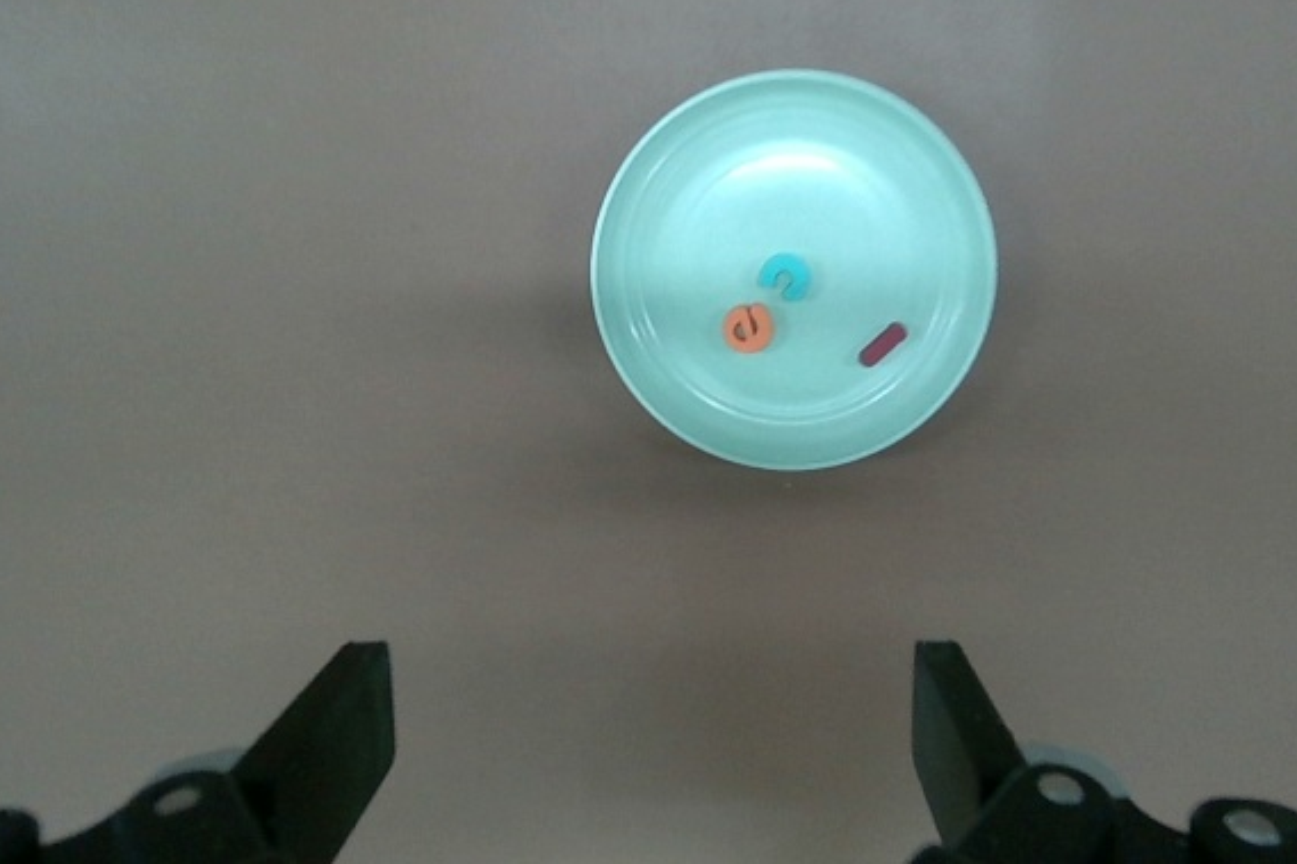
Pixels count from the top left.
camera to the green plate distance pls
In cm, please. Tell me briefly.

Around 44.4 centimetres.

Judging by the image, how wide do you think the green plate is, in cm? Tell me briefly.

About 19.7 centimetres, judging by the image.

